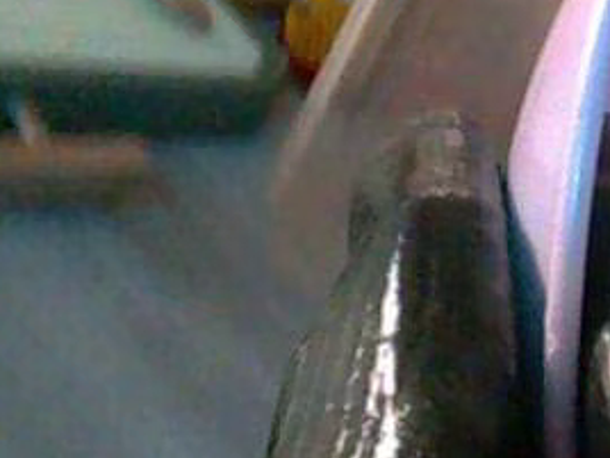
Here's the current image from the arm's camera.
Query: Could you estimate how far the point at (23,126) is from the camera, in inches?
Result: 10.0 in
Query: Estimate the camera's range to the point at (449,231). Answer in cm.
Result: 6.7 cm
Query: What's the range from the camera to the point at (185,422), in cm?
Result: 21.2 cm
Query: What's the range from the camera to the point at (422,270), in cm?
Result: 6.5 cm
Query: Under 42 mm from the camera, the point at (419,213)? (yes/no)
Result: No
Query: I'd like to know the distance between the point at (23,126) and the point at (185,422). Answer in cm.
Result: 9.5 cm
